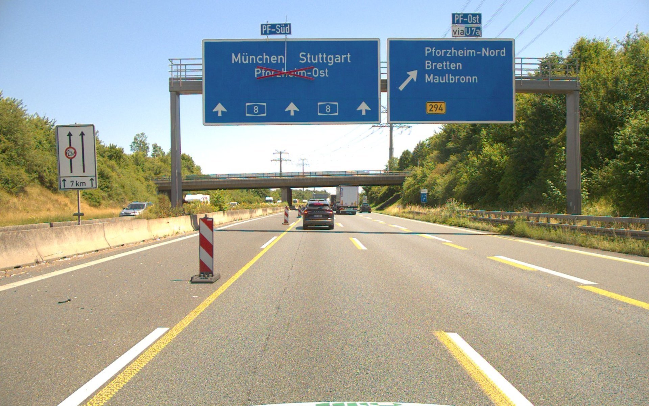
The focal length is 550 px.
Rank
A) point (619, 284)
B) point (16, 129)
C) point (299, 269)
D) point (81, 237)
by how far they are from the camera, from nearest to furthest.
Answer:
1. point (619, 284)
2. point (299, 269)
3. point (81, 237)
4. point (16, 129)

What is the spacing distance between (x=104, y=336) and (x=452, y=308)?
4.74 metres

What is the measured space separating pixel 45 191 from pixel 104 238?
57.1 metres

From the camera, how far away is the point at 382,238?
2427 cm

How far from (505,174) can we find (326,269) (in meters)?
36.3

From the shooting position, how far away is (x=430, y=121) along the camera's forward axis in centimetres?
2867

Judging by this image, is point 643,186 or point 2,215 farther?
point 2,215

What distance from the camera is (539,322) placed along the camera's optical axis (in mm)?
7207

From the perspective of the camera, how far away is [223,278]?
10984 mm

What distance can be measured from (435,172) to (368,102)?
45.4 m

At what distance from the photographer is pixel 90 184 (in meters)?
17.8

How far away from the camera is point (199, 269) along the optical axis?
1074 cm

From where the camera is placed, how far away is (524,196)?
4111 cm

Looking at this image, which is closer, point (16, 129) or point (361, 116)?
point (361, 116)

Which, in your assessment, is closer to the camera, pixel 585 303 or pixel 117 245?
pixel 585 303

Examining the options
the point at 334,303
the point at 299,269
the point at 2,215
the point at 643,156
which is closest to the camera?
the point at 334,303

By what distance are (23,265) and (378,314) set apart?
9.11 m

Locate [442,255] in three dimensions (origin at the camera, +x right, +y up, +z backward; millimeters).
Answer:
(3416, -1610, -16573)

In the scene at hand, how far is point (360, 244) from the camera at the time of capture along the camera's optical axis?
66.7 ft

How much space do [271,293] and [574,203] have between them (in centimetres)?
2487

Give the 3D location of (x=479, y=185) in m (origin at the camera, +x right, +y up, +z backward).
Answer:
(14.58, 1.30, -53.16)

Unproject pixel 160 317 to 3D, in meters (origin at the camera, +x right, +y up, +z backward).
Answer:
(-2.26, -1.50, -7.27)

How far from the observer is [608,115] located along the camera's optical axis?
3402 centimetres
